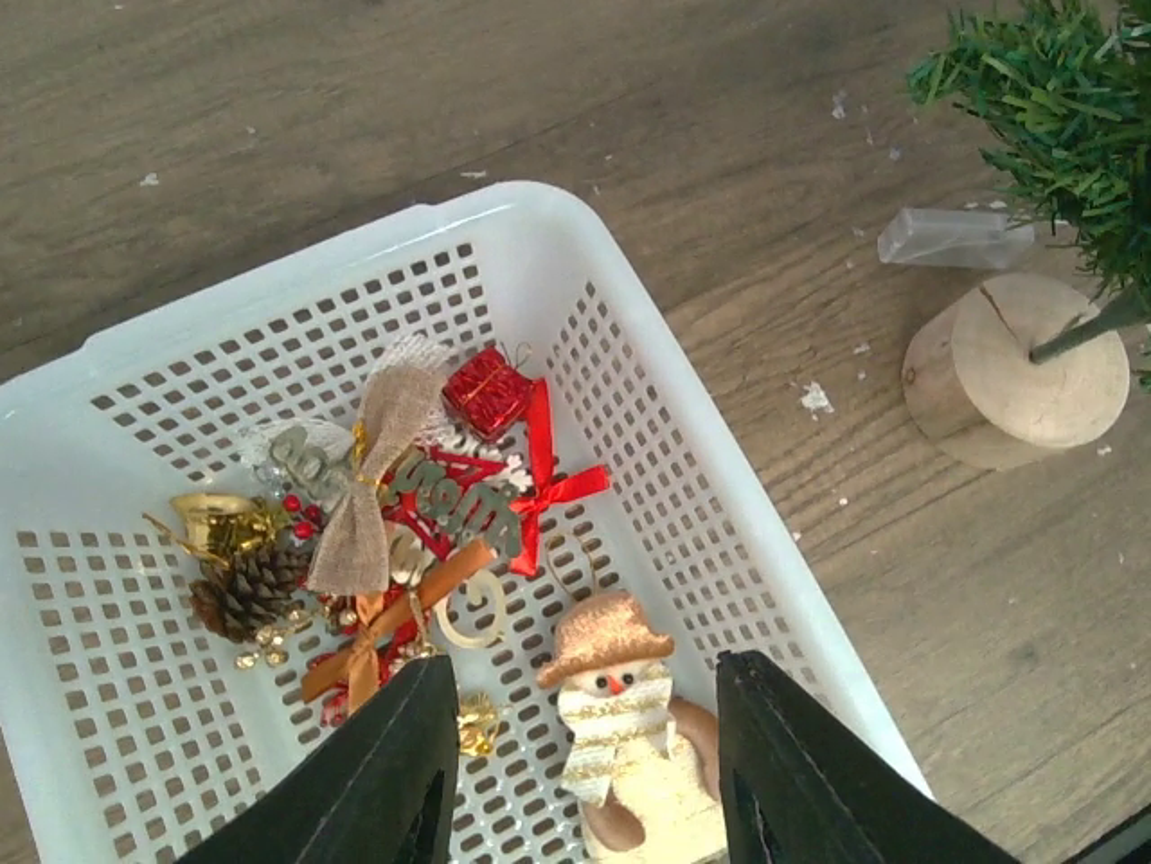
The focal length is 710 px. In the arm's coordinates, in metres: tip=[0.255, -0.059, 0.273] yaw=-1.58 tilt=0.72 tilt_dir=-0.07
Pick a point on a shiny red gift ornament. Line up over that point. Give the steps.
Shiny red gift ornament: pixel (490, 395)
Going straight down, the gripper lands at: (561, 658)
Error right in the image: about -0.034 m
Error up in the image: about 0.120 m
Image right, in the arm's axes = (cos(yaw), sin(yaw)) = (cos(-1.58), sin(-1.58)) = (-0.009, -1.000)
Image up, in the arm's axes = (-sin(yaw), cos(yaw)) = (1.000, -0.009)
Move = error right * image right + error up * image up = -0.034 * (-0.009, -1.000) + 0.120 * (1.000, -0.009) = (0.120, 0.033) m
New position = tip + move = (0.255, -0.059) + (0.120, 0.033) = (0.375, -0.026) m
Distance to move = sqrt(0.120^2 + 0.033^2) = 0.124 m
Lined up before moving (within 0.02 m)? 0.124 >= 0.02, so no
